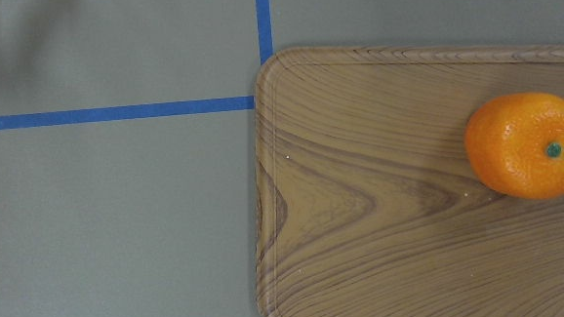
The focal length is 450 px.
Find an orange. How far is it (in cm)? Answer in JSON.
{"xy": [517, 143], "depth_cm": 28.5}
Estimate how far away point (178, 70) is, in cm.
34.6
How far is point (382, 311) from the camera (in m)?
0.334
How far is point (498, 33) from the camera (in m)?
0.344
